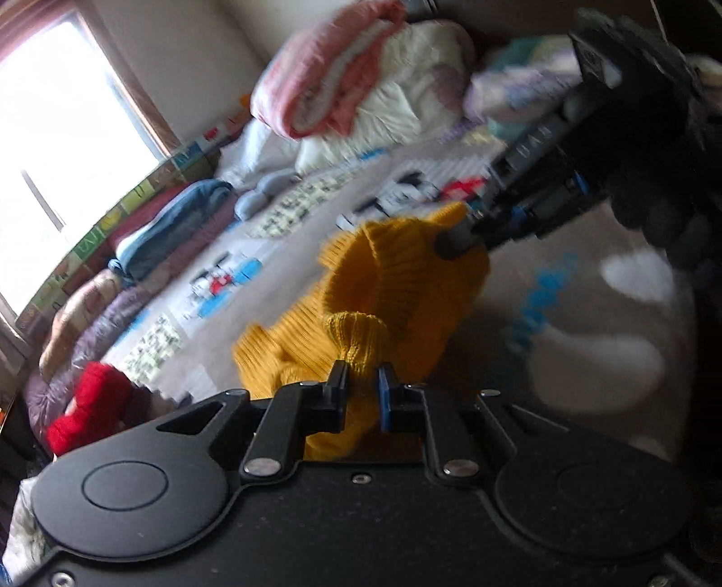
Estimate the distance from the camera to pixel [121, 199].
a. 128.4 centimetres b. 68.9 centimetres
a.
Any idea how far pixel [121, 199] is from pixel [543, 95]?
a. 347.9 centimetres b. 170.7 centimetres
b.
between pixel [472, 96] and pixel [274, 81] which is further from camera
a. pixel [274, 81] b. pixel [472, 96]
a.
So how far is pixel [279, 58] from pixel [472, 96]?
a. 74.4 centimetres b. 45.5 centimetres c. 27.8 centimetres
a.
Pixel [543, 95] closer than pixel [522, 66]?
a. No b. Yes
b.
Depth estimate for pixel [401, 156], please.
a. 76.7 centimetres b. 37.8 centimetres
a.
How far off is pixel [274, 81] from pixel [401, 156]?
a. 38.2 centimetres b. 58.1 centimetres
b.
